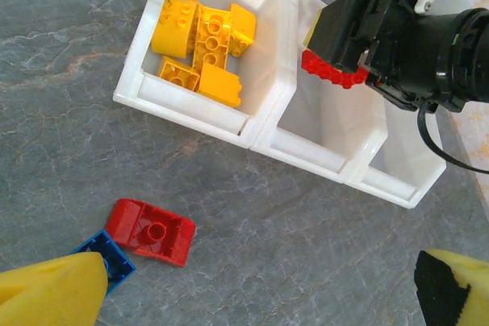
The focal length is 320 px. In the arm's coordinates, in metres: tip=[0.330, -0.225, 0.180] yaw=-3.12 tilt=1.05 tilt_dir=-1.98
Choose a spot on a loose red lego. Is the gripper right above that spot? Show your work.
Loose red lego: pixel (152, 232)
Going straight down, the gripper lands at: (120, 289)
Offset right in the image ≈ 0.011 m
Offset up in the image ≈ 0.037 m
Image right, in the arm's axes = (cos(yaw), sin(yaw)) = (cos(-3.12), sin(-3.12)) = (-1.000, -0.022)
Image up, in the arm's axes = (-sin(yaw), cos(yaw)) = (0.022, -1.000)
Move = offset right × image right + offset up × image up = 0.011 × (-1.000, -0.022) + 0.037 × (0.022, -1.000) = (-0.010, -0.037) m
Goal = tip + move = (0.330, -0.225) + (-0.010, -0.037) = (0.320, -0.262) m
Length of the move = √((-0.010)² + (-0.037)²) = 0.038 m
Lined up (within 0.02 m)? 0.038 ≥ 0.02, so no
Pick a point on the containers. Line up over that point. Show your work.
Containers: pixel (202, 113)
Going straight down, the gripper lands at: (120, 289)
Offset right in the image ≈ 0.033 m
Offset up in the image ≈ 0.132 m
Image right, in the arm's axes = (cos(yaw), sin(yaw)) = (cos(-3.12), sin(-3.12)) = (-1.000, -0.022)
Image up, in the arm's axes = (-sin(yaw), cos(yaw)) = (0.022, -1.000)
Move = offset right × image right + offset up × image up = 0.033 × (-1.000, -0.022) + 0.132 × (0.022, -1.000) = (-0.030, -0.133) m
Goal = tip + move = (0.330, -0.225) + (-0.030, -0.133) = (0.300, -0.358) m
Length of the move = √((-0.030)² + (-0.133)²) = 0.136 m
Lined up before moving (within 0.02 m)? 0.136 ≥ 0.02, so no
